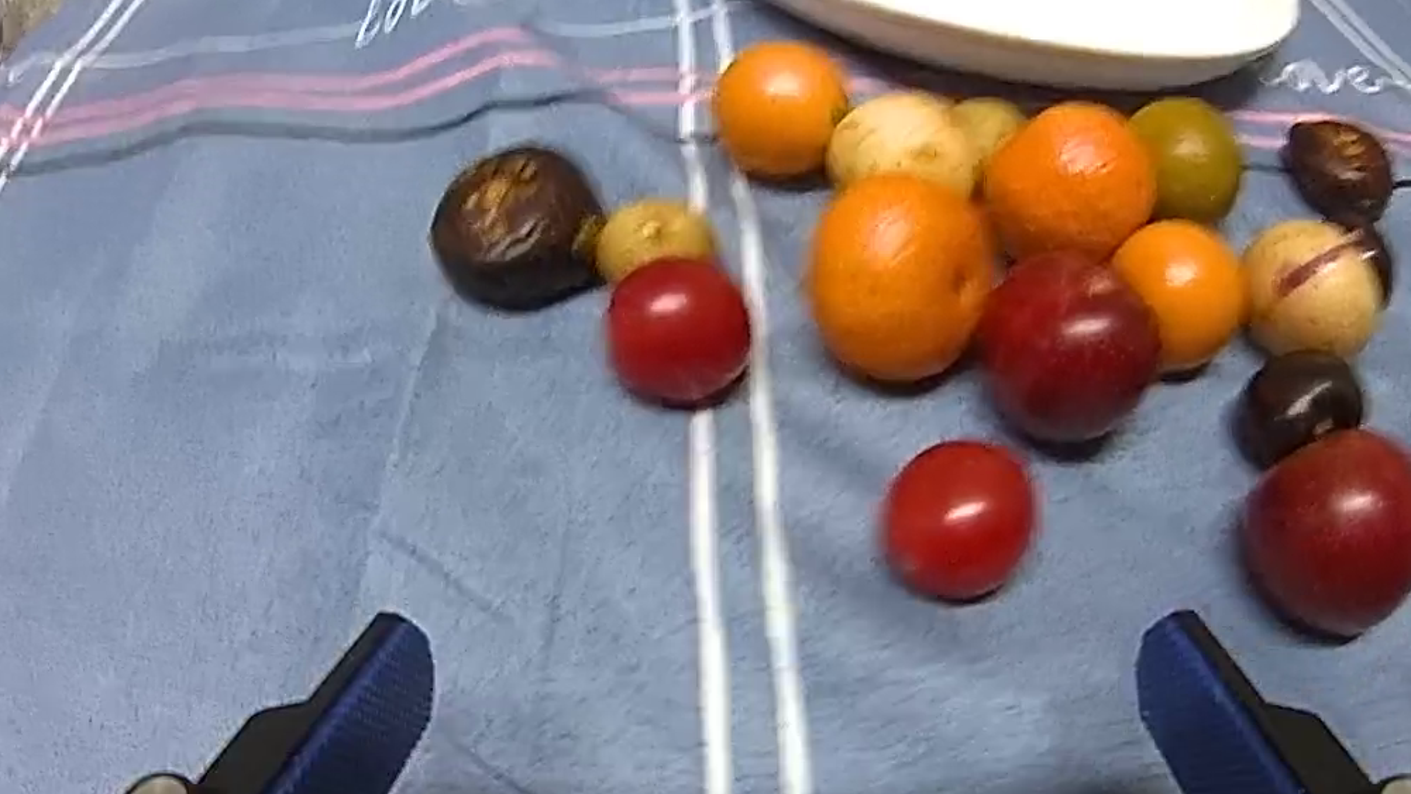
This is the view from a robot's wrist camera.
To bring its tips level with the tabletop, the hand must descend 26 millimetres.
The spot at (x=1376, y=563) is 27 millimetres above the tabletop.
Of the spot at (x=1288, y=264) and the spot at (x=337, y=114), the spot at (x=337, y=114) is lower.
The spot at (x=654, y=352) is 15 millimetres above the tabletop.
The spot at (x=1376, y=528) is 31 millimetres above the tabletop.
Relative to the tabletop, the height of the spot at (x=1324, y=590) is 20 millimetres.
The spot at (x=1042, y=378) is 20 millimetres above the tabletop.
